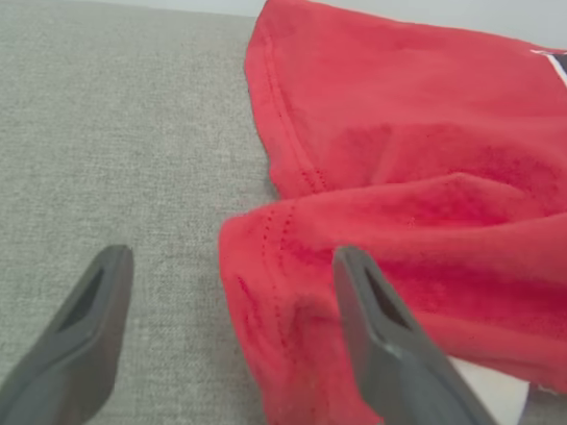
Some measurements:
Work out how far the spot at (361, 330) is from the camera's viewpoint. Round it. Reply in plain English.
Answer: The distance between the lens and the spot at (361, 330) is 9 cm.
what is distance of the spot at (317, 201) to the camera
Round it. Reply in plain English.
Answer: The z-distance from the camera to the spot at (317, 201) is 14 cm.
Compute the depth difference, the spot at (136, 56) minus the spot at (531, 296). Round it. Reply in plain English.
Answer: The depth gap between the spot at (531, 296) and the farther spot at (136, 56) is 12 cm.
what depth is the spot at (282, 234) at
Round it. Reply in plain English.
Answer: The scene depth at the spot at (282, 234) is 14 cm.
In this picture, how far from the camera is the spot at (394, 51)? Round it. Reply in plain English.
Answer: The depth of the spot at (394, 51) is 26 cm.
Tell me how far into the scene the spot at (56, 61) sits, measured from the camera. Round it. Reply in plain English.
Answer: The spot at (56, 61) has a depth from the camera of 25 cm.
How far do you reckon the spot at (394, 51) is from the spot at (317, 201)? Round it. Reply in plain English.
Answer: Between the spot at (394, 51) and the spot at (317, 201), the distance is 15 cm.
